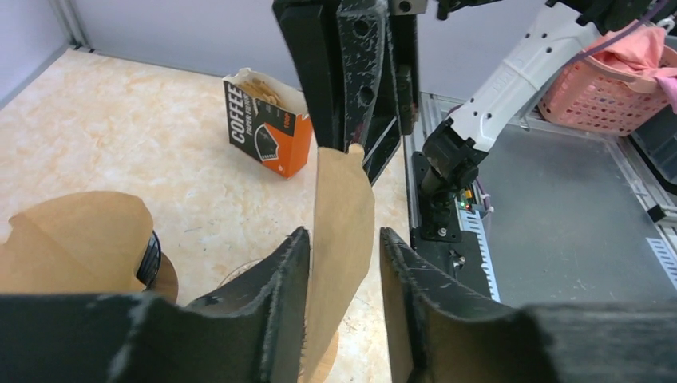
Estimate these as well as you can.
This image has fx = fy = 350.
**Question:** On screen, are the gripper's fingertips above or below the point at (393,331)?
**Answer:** Above.

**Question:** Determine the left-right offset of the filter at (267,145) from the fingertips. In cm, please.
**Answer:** Left by 12.7cm.

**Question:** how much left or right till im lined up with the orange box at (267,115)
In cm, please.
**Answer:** Left by 11.7cm.

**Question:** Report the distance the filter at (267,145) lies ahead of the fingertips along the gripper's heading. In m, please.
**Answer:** 0.340m.

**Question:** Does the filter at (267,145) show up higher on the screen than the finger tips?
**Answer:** Yes.

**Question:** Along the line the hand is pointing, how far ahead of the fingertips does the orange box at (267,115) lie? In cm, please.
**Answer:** 34.3cm.

